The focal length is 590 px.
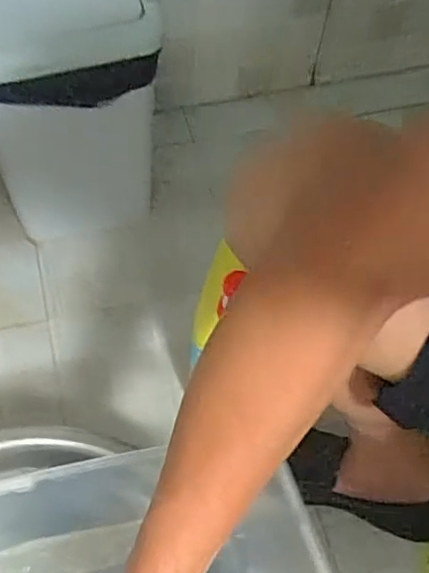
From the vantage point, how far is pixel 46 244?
91.7 centimetres

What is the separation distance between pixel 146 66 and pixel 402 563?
667mm

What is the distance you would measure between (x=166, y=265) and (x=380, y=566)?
0.528 metres

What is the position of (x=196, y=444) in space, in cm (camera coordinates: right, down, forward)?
(-1.0, 8.9, 32.2)

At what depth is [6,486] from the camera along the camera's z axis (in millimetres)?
426

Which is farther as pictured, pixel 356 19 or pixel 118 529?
pixel 356 19

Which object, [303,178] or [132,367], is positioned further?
[303,178]

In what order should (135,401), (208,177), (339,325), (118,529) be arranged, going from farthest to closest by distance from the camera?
(208,177), (135,401), (118,529), (339,325)

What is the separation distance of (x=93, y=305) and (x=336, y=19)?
0.623m

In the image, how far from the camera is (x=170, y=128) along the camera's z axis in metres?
0.995

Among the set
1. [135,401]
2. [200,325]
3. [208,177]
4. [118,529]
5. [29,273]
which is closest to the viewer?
[118,529]

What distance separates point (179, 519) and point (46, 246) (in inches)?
26.39

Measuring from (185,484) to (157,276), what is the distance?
24.85 inches

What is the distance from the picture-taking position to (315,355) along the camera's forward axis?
312 millimetres

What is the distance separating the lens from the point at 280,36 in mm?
1062

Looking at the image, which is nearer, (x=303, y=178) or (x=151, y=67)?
(x=151, y=67)

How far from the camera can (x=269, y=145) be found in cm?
104.3

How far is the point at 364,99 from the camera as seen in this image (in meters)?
1.177

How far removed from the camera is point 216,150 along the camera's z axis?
1.021 metres

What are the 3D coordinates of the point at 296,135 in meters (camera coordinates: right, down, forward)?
(0.135, -0.249, 1.052)

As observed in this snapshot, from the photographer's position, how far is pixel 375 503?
0.667m

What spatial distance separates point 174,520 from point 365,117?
95.4 cm

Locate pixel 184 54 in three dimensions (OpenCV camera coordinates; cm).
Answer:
(-5.2, -36.8, 100.4)
